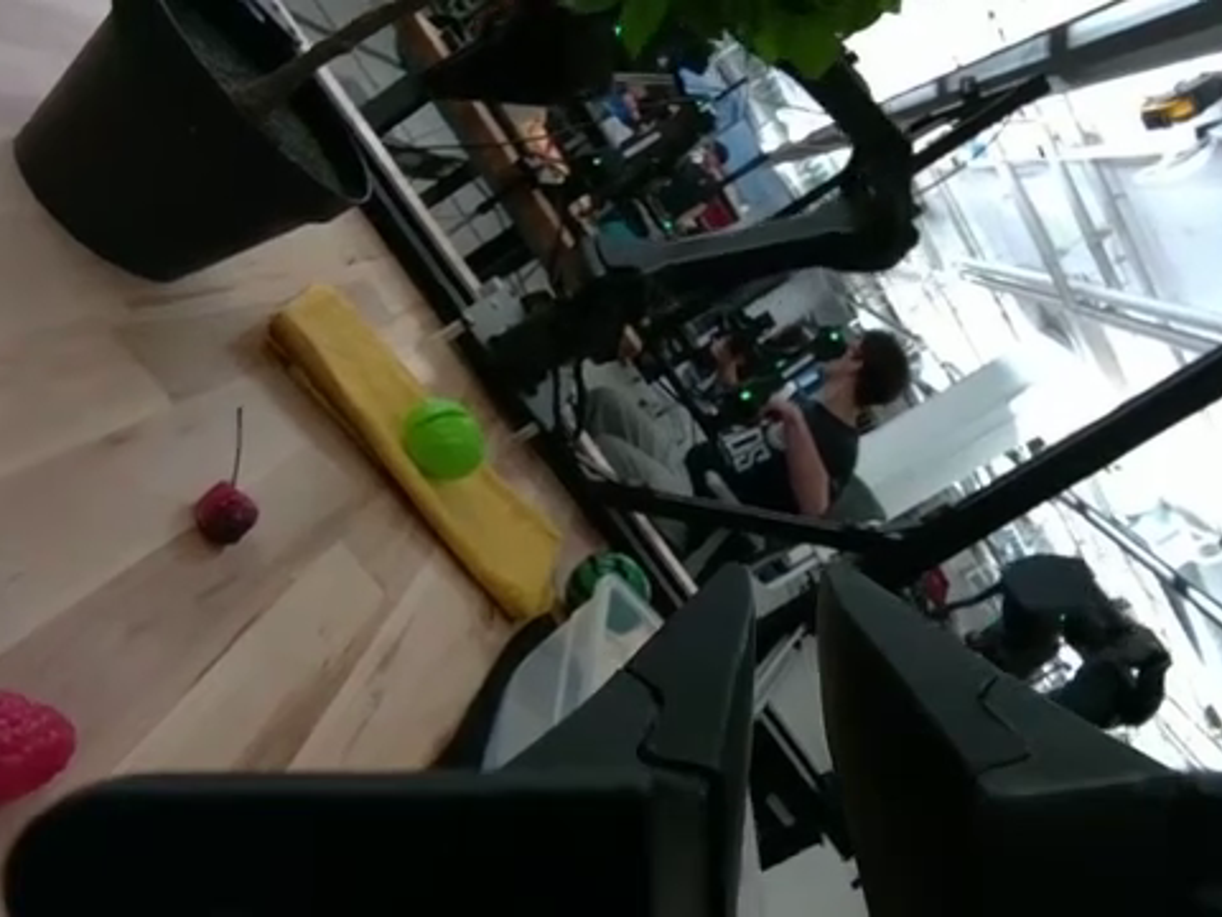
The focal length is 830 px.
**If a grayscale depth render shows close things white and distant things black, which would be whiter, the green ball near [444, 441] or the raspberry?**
the raspberry

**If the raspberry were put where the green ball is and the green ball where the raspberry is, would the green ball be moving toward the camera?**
yes

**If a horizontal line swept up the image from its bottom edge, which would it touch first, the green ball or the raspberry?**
the raspberry

